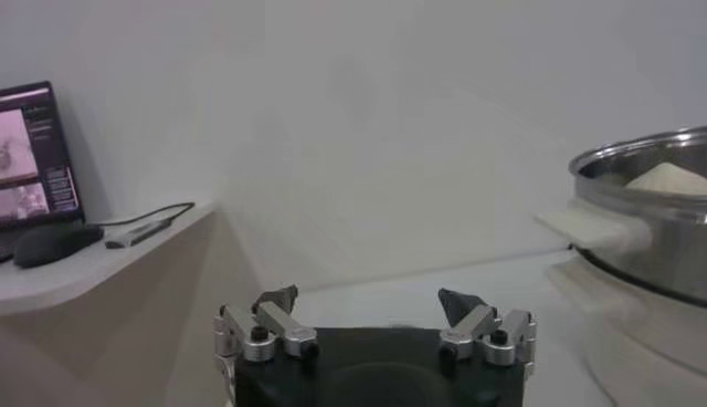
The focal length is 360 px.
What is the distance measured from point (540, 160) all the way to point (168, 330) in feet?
2.560

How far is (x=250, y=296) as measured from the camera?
0.707m

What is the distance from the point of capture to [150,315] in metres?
0.733

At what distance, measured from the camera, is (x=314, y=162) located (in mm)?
635

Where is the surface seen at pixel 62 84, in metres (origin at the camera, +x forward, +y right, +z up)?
(0.629, -0.512, 0.210)

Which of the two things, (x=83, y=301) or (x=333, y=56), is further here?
(x=83, y=301)

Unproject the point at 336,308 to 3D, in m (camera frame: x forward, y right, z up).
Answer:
(0.607, -0.032, -0.172)

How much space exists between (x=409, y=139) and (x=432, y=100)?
74 mm

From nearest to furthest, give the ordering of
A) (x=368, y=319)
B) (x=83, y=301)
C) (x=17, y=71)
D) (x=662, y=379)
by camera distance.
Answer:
(x=662, y=379) < (x=368, y=319) < (x=17, y=71) < (x=83, y=301)

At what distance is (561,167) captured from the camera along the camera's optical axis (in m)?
0.611

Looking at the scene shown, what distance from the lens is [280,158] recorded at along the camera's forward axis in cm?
63.7

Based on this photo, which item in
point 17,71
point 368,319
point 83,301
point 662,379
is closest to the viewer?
point 662,379

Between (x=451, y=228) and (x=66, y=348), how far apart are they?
83.9cm

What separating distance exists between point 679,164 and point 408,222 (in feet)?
1.225

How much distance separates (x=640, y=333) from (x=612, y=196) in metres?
0.109

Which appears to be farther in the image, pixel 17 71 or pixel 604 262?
pixel 17 71

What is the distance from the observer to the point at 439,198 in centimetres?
63.5

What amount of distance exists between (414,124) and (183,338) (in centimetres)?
62.3

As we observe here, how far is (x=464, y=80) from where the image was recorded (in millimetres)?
589

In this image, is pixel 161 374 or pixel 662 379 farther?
pixel 161 374

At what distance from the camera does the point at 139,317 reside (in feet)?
2.412

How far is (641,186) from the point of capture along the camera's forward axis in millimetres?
365

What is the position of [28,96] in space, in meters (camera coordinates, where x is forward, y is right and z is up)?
(0.618, -0.562, 0.185)
